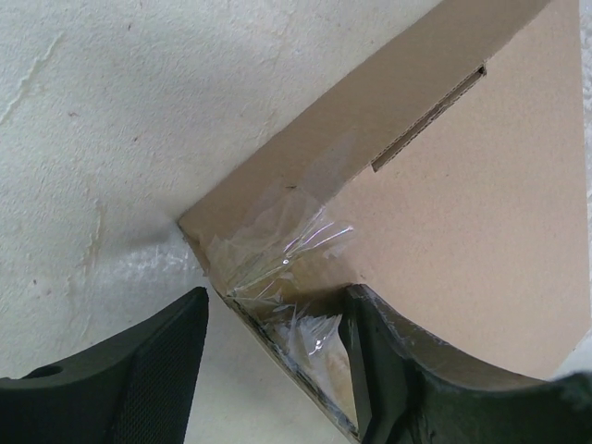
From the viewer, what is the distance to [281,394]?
0.238 meters

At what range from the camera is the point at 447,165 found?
0.499ft

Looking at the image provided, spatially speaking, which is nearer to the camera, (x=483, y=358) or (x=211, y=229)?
(x=211, y=229)

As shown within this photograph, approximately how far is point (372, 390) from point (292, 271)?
0.044 meters

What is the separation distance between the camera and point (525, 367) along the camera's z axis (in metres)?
0.250

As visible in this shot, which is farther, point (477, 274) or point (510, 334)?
point (510, 334)

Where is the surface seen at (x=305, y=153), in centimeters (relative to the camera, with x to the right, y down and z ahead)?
(0.4, -2.7, 15.7)

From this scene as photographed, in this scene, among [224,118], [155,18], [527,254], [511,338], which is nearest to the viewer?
[155,18]

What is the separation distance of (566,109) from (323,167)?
0.125 meters

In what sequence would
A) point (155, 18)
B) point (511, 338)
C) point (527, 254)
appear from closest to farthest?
point (155, 18), point (527, 254), point (511, 338)

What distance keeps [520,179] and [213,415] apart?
197mm

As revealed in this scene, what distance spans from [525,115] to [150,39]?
15.3cm

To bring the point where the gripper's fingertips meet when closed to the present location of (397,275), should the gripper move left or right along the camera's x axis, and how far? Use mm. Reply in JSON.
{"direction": "right", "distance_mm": 46}

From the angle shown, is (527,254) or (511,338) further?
(511,338)

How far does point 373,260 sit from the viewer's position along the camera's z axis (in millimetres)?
148

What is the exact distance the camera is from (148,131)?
15.2 cm

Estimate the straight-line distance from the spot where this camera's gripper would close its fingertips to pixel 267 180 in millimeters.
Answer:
43

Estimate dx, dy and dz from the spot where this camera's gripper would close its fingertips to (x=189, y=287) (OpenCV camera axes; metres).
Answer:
(-0.043, 0.004, 0.035)

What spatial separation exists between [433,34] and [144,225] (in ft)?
0.502

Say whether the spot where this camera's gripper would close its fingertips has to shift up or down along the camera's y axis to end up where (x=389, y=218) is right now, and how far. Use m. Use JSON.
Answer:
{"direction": "up", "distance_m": 0.027}

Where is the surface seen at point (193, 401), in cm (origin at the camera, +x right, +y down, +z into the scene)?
(-5.3, 9.4, 20.6)

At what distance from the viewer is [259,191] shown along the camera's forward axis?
6.05 inches

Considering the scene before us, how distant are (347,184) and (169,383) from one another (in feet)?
0.260

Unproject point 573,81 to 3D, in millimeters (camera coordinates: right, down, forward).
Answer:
(126, -64, 177)

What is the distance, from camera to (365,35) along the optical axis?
187 millimetres

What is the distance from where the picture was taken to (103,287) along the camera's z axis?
16.2cm

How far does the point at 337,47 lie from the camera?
0.182 meters
